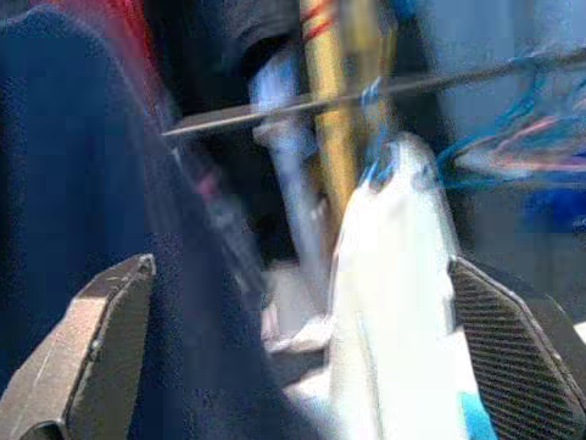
Report the depth value at the surface at (133, 346). Reply in plain English.

9.5 cm.

Guess how far the surface at (283, 154) is from the lens. Reply in plain English.

It's about 78.7 cm away.

Calculate the distance from the surface at (133, 346) to the surface at (283, 154). Reply in plain English.

I get 70.4 cm.

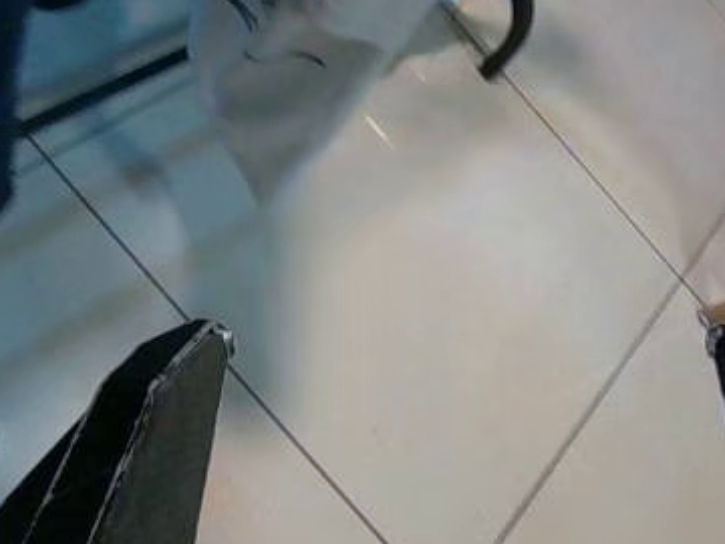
Report the depth value at the surface at (274, 464). Reply in plain English.

78.7 cm.

Guess how far the surface at (264, 462) is from the lens. Reply in plain English.

It's about 78.4 cm away.

Calculate the distance from the surface at (589, 422) to the surface at (264, 462). Reply in plain English.

I get 38.9 cm.

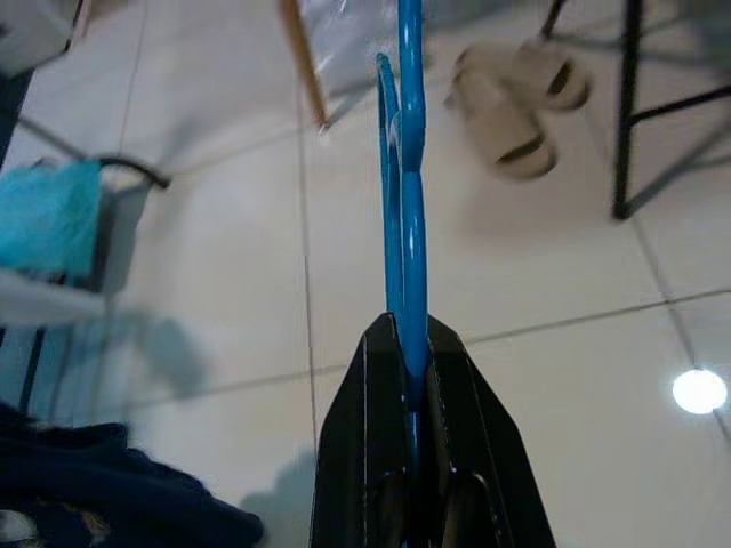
Report the depth value at the surface at (439, 436). Reply in plain English.

6.8 cm.

Guess how far the surface at (298, 177) is from the lens. Reply in plain English.

It's about 108.5 cm away.

Calculate the distance from the surface at (439, 436) to the surface at (584, 151). Reply in plain English.

I get 91.7 cm.

